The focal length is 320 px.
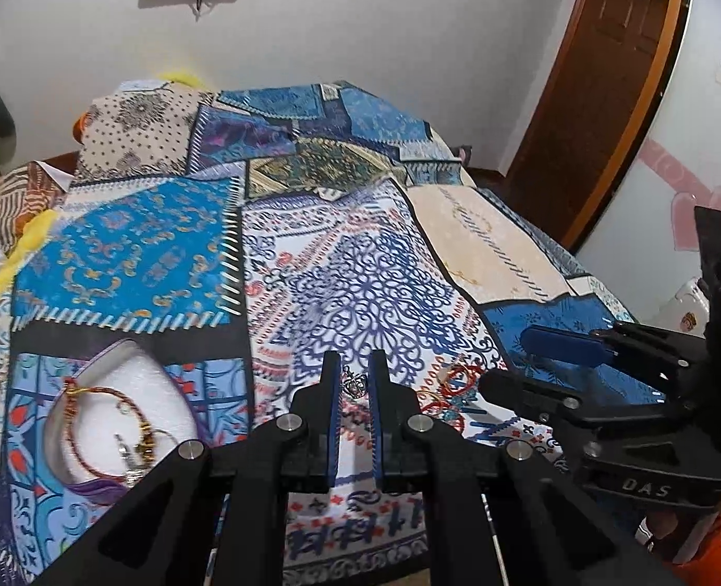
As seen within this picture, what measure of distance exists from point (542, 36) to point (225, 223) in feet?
7.416

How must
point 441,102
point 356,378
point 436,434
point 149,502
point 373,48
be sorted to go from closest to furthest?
1. point 149,502
2. point 436,434
3. point 356,378
4. point 373,48
5. point 441,102

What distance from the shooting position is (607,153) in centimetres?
121.8

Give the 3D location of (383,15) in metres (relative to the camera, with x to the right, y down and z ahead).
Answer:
(0.112, -1.254, 1.046)

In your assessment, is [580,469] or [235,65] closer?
[580,469]

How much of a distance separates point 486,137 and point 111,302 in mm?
2216

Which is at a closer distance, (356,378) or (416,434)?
(416,434)

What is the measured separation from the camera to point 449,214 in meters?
0.356

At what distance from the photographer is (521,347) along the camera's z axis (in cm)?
19.9

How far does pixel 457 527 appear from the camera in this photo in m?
0.047

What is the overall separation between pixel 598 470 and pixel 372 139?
657mm

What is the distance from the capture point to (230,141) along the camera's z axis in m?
0.517

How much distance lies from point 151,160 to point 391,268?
1.434 feet

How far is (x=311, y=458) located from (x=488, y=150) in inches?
91.24

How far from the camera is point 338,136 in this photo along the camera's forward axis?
58.5 cm

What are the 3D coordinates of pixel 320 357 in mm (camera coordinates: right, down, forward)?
(-21, 34, 168)

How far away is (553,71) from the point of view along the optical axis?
4.672 feet

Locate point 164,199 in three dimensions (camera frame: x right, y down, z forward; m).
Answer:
(-0.222, -0.104, 0.303)

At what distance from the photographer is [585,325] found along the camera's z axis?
242 millimetres

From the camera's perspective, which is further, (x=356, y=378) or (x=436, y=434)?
(x=356, y=378)

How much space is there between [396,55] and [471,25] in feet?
1.610

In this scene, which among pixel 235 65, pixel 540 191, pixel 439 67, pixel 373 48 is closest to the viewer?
pixel 235 65

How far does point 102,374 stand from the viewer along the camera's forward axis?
0.138 metres
